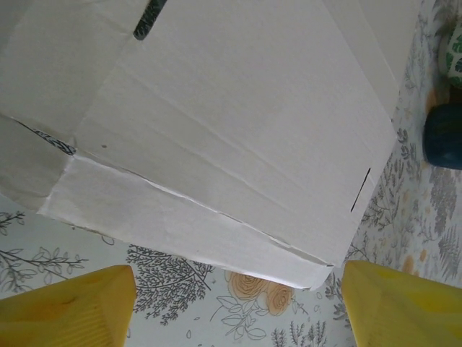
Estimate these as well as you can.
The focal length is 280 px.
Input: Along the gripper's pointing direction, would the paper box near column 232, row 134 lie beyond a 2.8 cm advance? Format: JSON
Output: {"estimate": true}
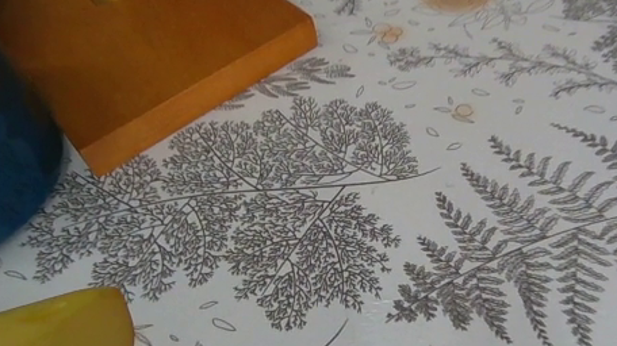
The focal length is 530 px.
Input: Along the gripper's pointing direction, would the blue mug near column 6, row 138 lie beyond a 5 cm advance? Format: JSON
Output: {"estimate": true}
